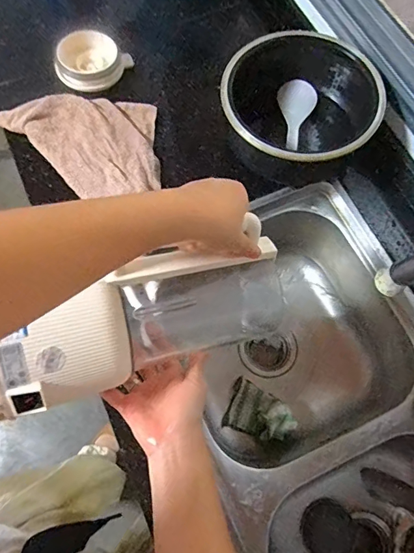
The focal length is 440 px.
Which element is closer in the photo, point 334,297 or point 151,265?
point 151,265

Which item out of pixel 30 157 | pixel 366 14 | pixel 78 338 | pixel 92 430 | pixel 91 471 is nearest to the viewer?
pixel 78 338

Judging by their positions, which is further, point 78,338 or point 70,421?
point 70,421

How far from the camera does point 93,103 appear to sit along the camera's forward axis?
761 mm

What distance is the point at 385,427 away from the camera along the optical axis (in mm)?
606

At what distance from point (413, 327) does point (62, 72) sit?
729 millimetres

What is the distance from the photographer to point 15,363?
373 millimetres

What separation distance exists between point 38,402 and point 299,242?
59.0 cm

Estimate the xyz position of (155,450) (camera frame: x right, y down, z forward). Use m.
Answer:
(-0.051, 0.173, 0.433)

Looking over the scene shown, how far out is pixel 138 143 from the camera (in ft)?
2.418

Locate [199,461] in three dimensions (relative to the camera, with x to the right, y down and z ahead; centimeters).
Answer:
(-0.7, 17.8, 42.0)

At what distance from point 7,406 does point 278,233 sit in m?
0.606

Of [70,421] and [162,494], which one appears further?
[70,421]

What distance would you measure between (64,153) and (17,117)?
10.8cm

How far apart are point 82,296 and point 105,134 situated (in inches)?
17.15

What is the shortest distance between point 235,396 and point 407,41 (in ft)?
2.086

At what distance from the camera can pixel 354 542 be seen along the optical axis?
69.6 centimetres

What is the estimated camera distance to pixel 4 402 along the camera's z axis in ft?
1.253

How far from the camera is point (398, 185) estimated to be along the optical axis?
0.715 meters

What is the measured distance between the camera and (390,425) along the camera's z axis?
23.95 inches

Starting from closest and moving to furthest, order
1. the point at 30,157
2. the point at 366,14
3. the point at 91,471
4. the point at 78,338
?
1. the point at 78,338
2. the point at 366,14
3. the point at 30,157
4. the point at 91,471

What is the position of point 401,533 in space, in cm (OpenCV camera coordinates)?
(28.0, 37.0, 62.7)

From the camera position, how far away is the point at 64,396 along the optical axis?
136.5 centimetres
